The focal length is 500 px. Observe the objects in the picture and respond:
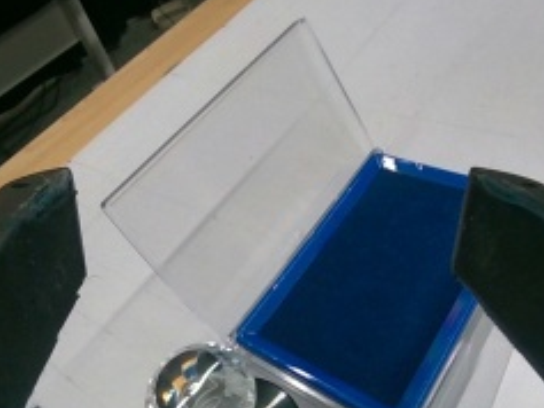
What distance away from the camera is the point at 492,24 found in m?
0.373

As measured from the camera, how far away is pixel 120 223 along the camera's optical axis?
19.2cm

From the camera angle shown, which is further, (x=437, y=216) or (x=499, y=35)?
(x=499, y=35)

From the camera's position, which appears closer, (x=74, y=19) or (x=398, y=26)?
(x=398, y=26)

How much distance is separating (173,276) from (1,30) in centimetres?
164.0

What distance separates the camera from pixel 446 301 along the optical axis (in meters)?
0.211

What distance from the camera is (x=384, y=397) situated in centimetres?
18.9

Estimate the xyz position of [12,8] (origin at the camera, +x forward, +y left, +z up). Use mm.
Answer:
(1532, 808, 611)

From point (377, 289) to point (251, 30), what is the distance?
31.0cm

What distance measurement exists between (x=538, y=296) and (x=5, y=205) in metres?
0.091

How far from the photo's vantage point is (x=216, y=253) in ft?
0.757

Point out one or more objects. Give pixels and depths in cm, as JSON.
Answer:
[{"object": "faceted crystal knob", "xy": [203, 402], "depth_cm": 14.2}]

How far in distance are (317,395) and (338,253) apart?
0.232 feet

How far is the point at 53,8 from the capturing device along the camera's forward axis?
163.2 centimetres

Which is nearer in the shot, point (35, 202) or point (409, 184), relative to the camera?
point (35, 202)

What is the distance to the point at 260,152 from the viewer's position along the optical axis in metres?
0.241

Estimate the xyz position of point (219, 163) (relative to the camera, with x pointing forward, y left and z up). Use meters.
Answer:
(0.224, 0.024, 0.018)

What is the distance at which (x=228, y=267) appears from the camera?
23.9 centimetres
